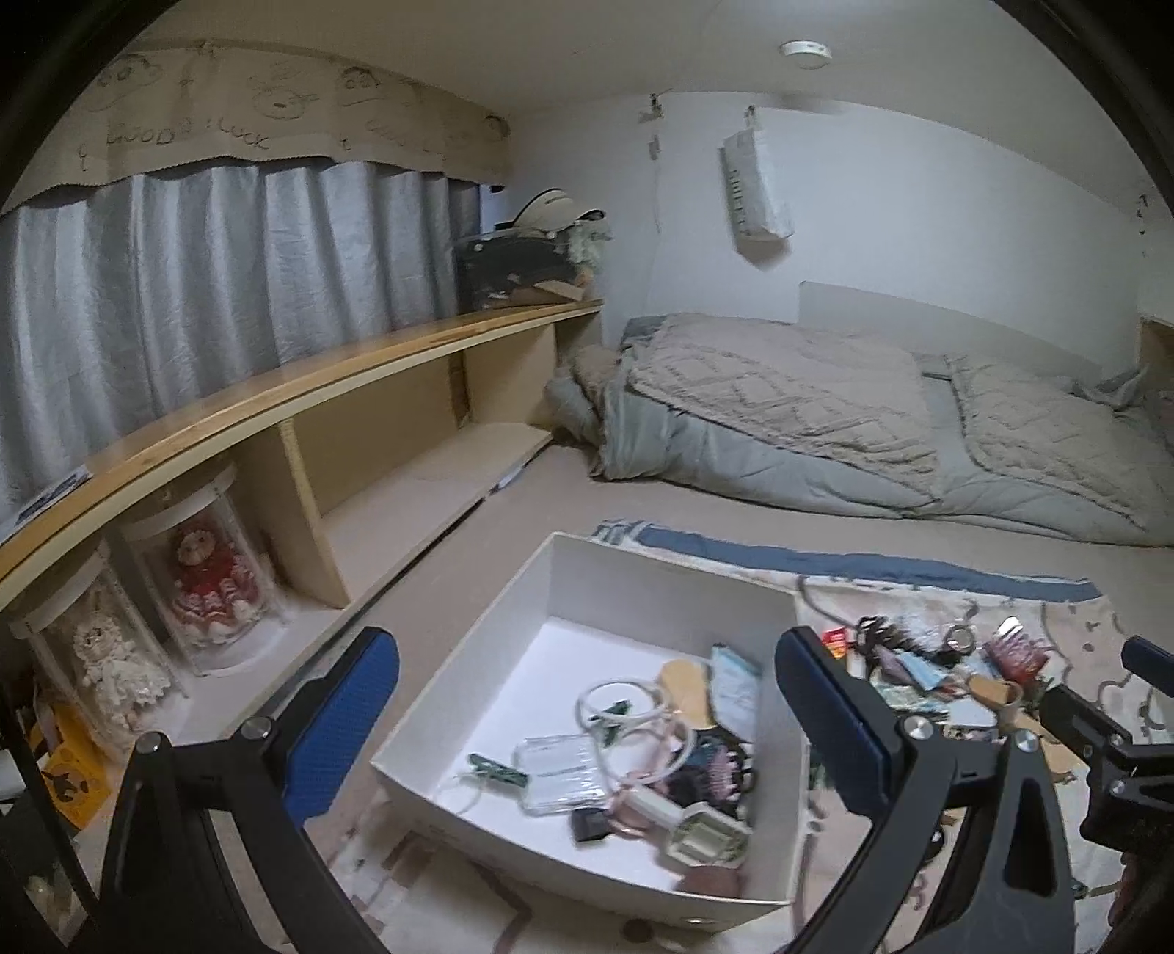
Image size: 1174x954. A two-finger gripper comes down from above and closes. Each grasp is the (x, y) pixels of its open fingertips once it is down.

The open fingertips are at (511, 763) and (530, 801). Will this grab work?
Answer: No

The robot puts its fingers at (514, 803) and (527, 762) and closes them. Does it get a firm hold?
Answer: Yes

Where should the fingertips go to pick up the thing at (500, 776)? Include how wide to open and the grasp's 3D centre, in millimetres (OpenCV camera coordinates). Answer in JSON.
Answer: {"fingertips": [[497, 799], [517, 759]], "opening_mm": 42, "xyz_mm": [-61, 227, 317]}

